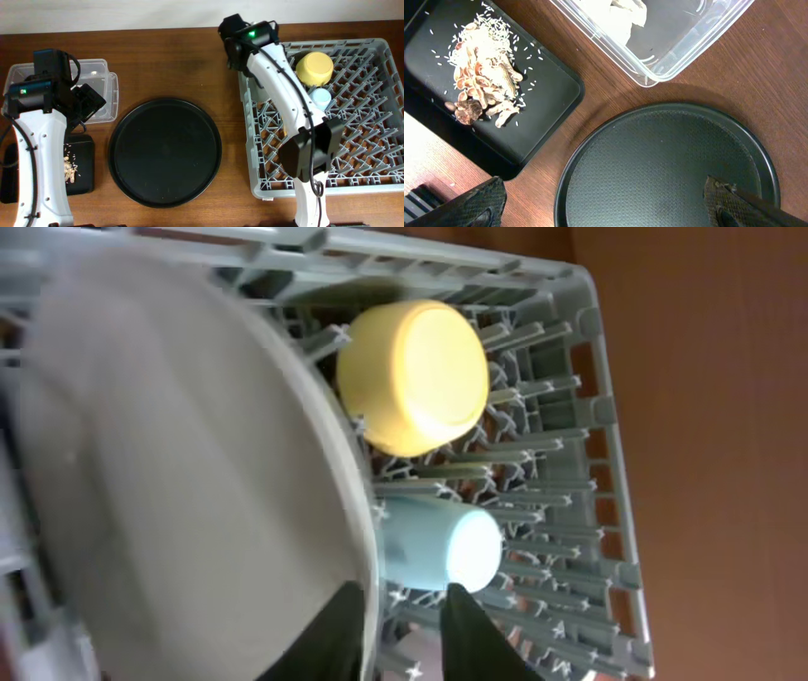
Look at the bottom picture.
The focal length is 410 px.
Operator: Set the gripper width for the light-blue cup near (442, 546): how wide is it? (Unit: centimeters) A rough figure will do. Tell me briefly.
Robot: About 8 cm, judging by the image.
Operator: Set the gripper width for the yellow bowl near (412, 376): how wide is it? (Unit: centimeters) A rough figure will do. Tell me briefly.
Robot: About 11 cm, judging by the image.
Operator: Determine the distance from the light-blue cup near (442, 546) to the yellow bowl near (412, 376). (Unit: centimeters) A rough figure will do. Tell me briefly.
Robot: Close to 11 cm.
